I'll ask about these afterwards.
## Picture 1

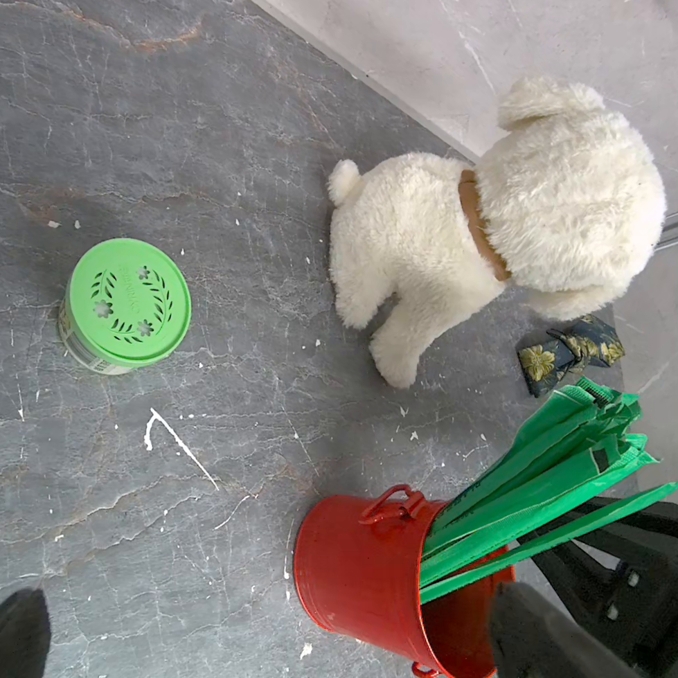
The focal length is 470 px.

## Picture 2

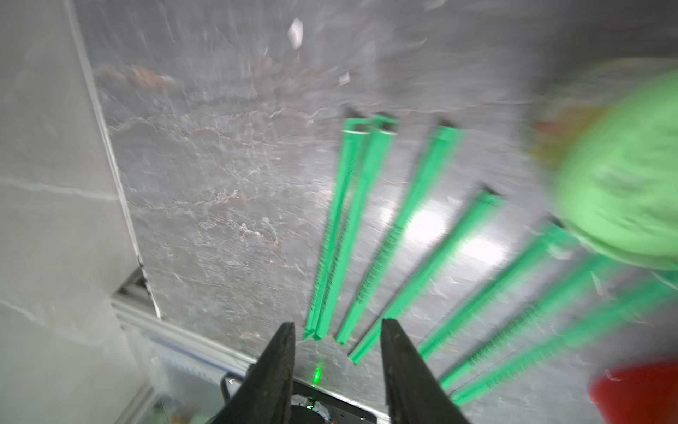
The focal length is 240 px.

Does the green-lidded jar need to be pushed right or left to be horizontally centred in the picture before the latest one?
right
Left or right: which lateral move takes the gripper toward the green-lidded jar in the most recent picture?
right
